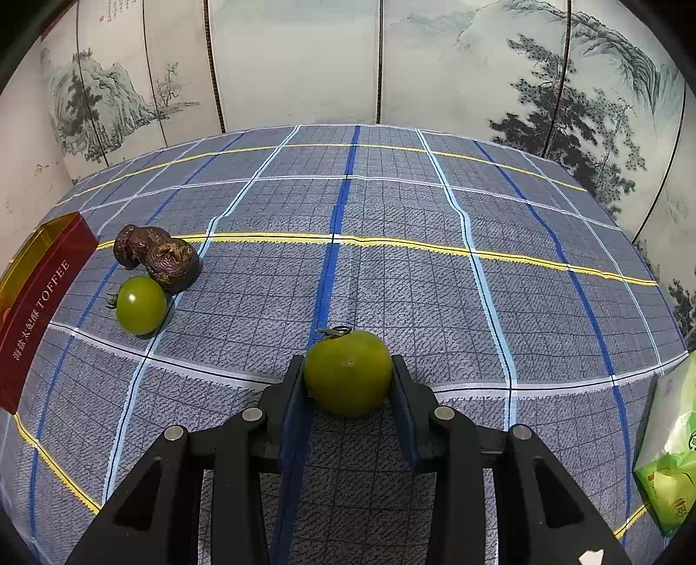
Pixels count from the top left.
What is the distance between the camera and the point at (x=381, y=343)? 106 mm
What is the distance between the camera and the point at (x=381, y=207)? 217 mm
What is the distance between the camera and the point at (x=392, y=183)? 247 mm
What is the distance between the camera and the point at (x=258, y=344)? 136 mm
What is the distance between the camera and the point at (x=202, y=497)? 83 mm
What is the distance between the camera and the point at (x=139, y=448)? 92 mm
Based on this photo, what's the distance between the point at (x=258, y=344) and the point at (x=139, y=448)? 94 mm
